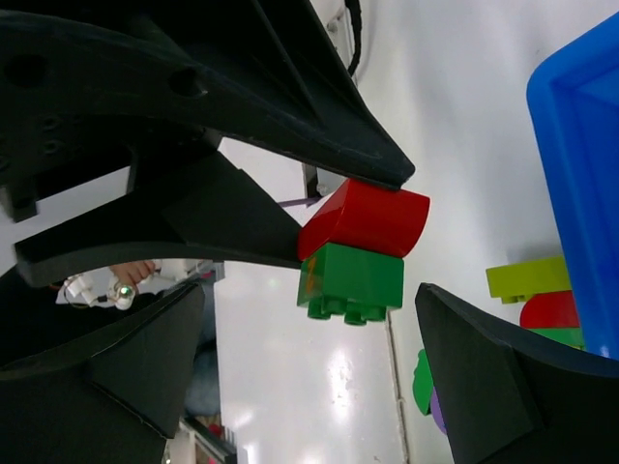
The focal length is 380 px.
In this image, which is closer: the spot at pixel <173, 308> or the spot at pixel <411, 236>? Answer: The spot at pixel <173, 308> is nearer.
Estimate the camera's range to the spot at pixel <24, 243>. I need it in cm. Answer: The depth is 13 centimetres.
Please report the distance between the lens and the spot at pixel <292, 331>. I need it in cm. Answer: The spot at pixel <292, 331> sits about 54 centimetres away.
What depth would a depth sensor at the camera report for the spot at pixel <534, 377> in cm? Answer: Looks like 7 centimetres.
Is the spot at pixel <208, 101> farther from the camera than the spot at pixel <373, 256>, or is it the other way around? Answer: I'd go with the spot at pixel <373, 256>.
distance from the spot at pixel <292, 331> to the spot at pixel <373, 256> in cm? Answer: Close to 43 centimetres.
